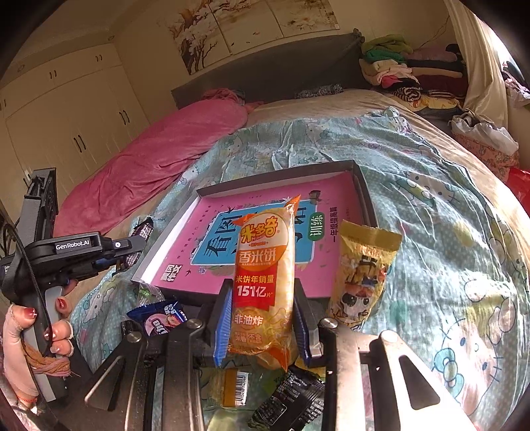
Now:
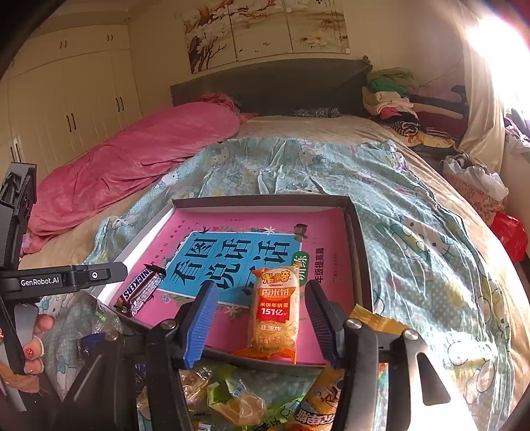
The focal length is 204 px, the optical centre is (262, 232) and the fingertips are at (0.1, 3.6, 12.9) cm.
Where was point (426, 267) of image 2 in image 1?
[433, 212]
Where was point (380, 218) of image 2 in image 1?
[386, 176]
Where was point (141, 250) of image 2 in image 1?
[174, 236]
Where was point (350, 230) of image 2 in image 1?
[358, 188]
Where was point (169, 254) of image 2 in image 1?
[201, 234]
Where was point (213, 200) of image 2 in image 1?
[233, 183]
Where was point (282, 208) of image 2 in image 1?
[296, 179]
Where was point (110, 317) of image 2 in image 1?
[153, 291]
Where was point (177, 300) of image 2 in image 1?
[212, 270]
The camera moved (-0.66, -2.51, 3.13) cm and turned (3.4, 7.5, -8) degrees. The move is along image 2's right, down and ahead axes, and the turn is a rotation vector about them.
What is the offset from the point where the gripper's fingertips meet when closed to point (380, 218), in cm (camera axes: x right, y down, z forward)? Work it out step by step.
In image 1: (386, 176)
Lens distortion: too large to triangulate
Depth by eye ≈ 25.2 cm
Right of the camera ≈ 16.6 cm
Down from the camera ≈ -1.9 cm
Offset = (right, down, depth) - fingertips = (16.6, -1.9, 25.2) - (0.1, 3.6, 12.9) = (16.5, -5.5, 12.3) cm
Between the fingers? no
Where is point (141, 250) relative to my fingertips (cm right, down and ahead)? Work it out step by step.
In image 1: (174, 236)
Lens distortion: too large to triangulate
Depth by eye ≈ 27.5 cm
Right of the camera ≈ -18.7 cm
Down from the camera ≈ 2.8 cm
Offset = (right, down, depth) - fingertips = (-18.7, 2.8, 27.5) - (0.1, 3.6, 12.9) = (-18.8, -0.8, 14.6) cm
Between the fingers? no
